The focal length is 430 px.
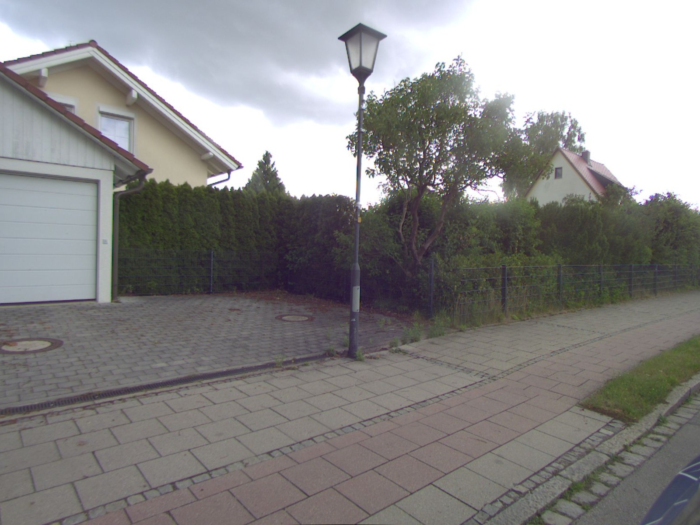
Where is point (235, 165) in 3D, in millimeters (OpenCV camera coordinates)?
(-4291, -3476, 16091)

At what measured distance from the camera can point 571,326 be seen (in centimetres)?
835

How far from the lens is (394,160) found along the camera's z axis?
6780mm

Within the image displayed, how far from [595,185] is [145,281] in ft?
105

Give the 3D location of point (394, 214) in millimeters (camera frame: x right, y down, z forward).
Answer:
(1073, -1110, 10450)

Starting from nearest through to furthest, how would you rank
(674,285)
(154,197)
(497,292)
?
(497,292) → (154,197) → (674,285)

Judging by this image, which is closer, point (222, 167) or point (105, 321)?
point (105, 321)

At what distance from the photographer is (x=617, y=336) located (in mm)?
7464

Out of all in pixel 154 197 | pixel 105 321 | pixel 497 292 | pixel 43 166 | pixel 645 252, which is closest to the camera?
pixel 105 321

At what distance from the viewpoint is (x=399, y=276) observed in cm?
1034

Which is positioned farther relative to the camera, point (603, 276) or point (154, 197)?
point (603, 276)

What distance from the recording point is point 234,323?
24.1 feet

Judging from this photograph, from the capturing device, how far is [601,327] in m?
8.16

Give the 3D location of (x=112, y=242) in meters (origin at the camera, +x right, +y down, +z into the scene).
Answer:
(-4.62, -0.37, 8.36)

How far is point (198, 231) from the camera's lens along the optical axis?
11.0m

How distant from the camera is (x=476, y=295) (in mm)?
8383

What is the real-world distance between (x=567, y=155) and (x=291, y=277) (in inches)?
1159

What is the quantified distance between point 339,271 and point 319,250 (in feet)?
3.15

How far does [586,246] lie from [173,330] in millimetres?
11183

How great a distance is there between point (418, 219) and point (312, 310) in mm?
2806

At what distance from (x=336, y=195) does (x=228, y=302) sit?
148 inches

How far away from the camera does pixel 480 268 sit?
892 cm

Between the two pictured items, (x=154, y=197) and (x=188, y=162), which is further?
(x=188, y=162)
